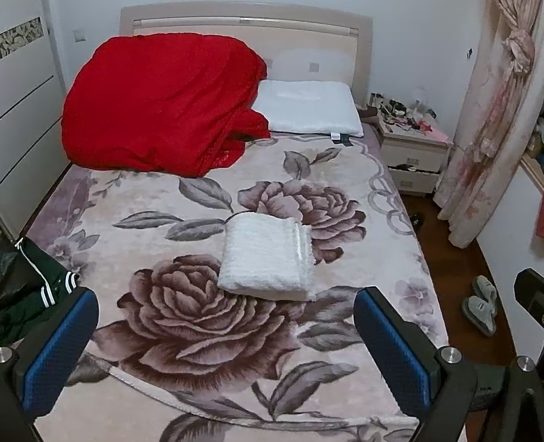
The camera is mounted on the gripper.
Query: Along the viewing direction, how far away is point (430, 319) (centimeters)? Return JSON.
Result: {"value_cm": 74.9}
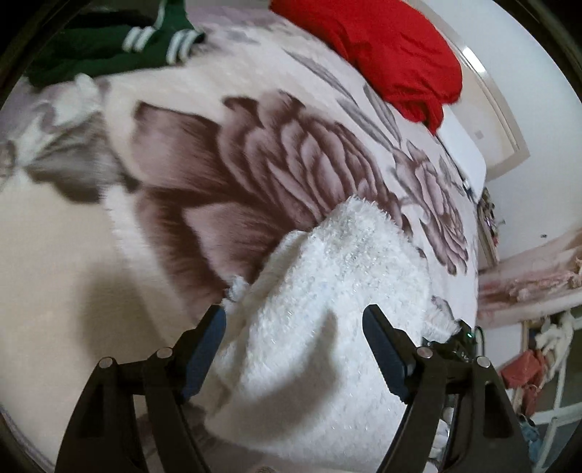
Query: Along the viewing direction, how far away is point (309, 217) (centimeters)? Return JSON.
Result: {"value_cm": 27.1}
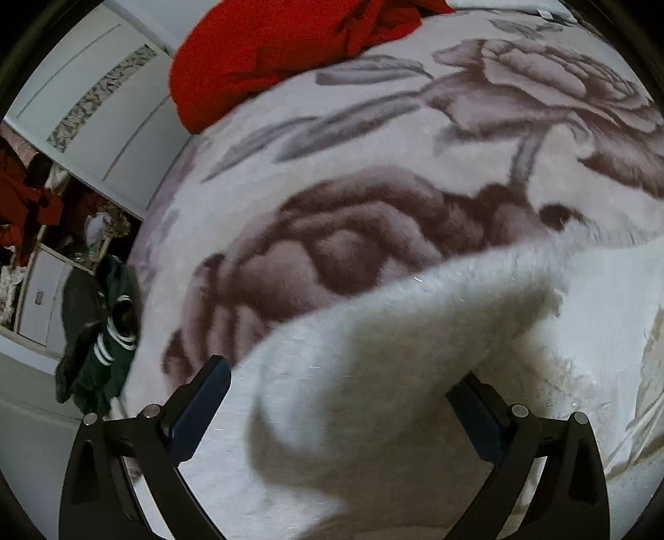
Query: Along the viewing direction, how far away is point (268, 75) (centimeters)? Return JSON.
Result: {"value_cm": 42.0}
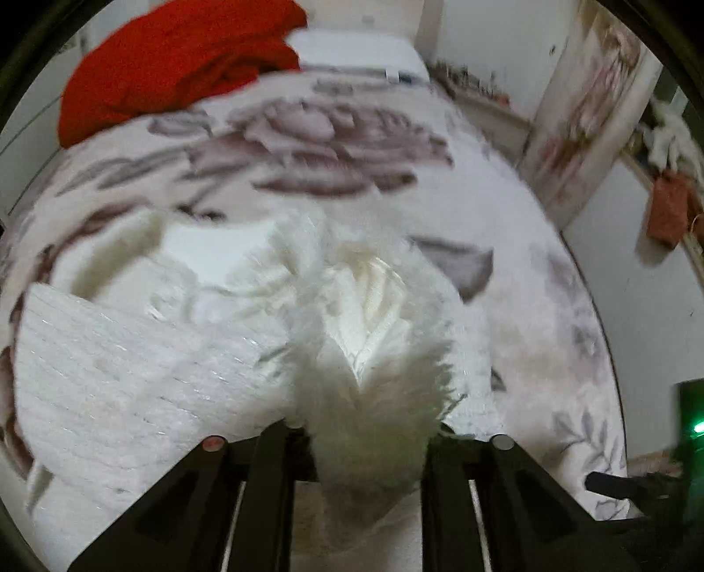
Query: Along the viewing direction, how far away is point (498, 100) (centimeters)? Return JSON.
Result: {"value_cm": 84.1}
